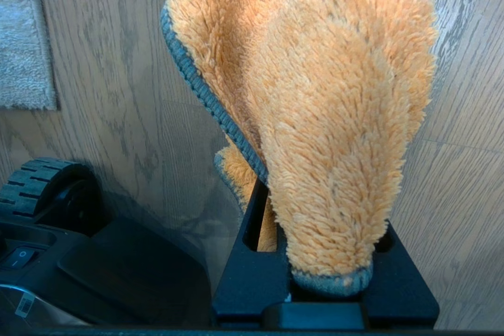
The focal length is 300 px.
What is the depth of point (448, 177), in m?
0.42
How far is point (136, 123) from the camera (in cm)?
43.4
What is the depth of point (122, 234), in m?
0.44
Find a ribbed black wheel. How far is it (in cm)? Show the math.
Location: (46, 174)
Opposite edges: (23, 164), (48, 203)
Apparent size = √((48 − 23)² + (203 − 164)²) = 46 px
Real size ≈ 6.3 cm
Depth = focal length × real size / apparent size = 300 × 6.3 / 46 = 41.1 cm
